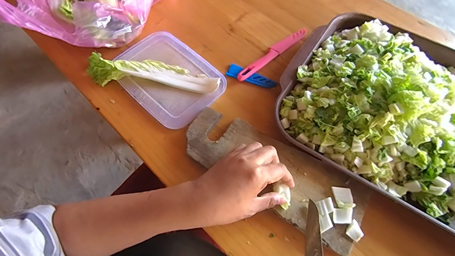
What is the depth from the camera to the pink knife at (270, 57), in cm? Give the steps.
Edges: (237, 78), (304, 28)
Physical size across the view ≈ 15.6 cm
Apparent size = √((304 - 237)² + (78 - 28)²) = 84 px
Focal length ≈ 230 px
Distance from the camera = focal length · physical size / apparent size = 230 · 15.6 / 84 = 42.7 cm
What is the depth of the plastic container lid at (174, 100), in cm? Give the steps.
Edges: (132, 45), (199, 113)
Physical size across the view ≈ 17.0 cm
Apparent size = √((199 - 132)² + (113 - 45)²) = 95 px
Distance from the camera = focal length · physical size / apparent size = 230 · 17.0 / 95 = 41.2 cm
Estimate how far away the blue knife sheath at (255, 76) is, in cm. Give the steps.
Edges: (228, 68), (274, 86)
Physical size across the view ≈ 8.8 cm
Apparent size = √((274 - 228)² + (86 - 68)²) = 49 px
Distance from the camera = focal length · physical size / apparent size = 230 · 8.8 / 49 = 41.3 cm
